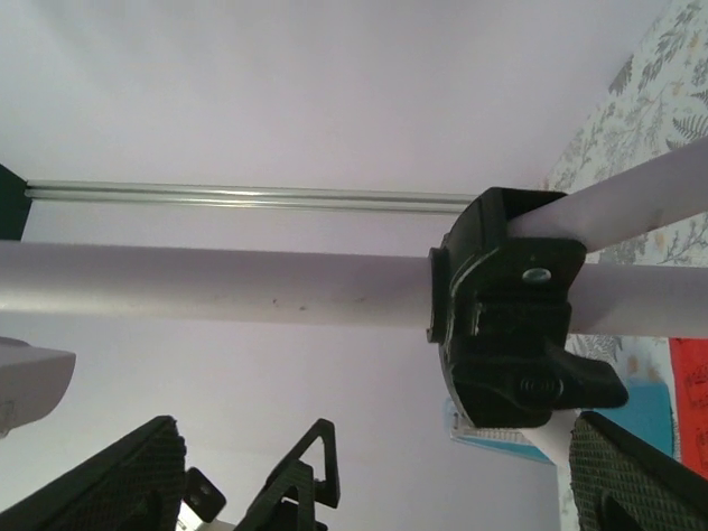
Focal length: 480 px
If a grasp were aimed at the exact centre of this view, on which side of the gripper would the pole at (175, 280) be, right or left?
Left.

Which vertical edge of the picture, left or right, is furthest from the pole at (175, 280)?
Right.

Starting at the middle of the photo, does the path to the black leg clamp at (505, 325) head away from or towards the right border?
Towards.

